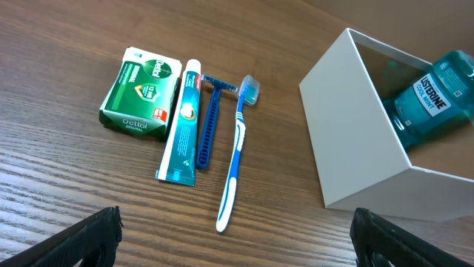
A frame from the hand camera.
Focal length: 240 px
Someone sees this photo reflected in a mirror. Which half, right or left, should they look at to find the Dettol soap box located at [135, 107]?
right
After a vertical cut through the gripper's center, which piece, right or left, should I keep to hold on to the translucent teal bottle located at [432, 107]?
right
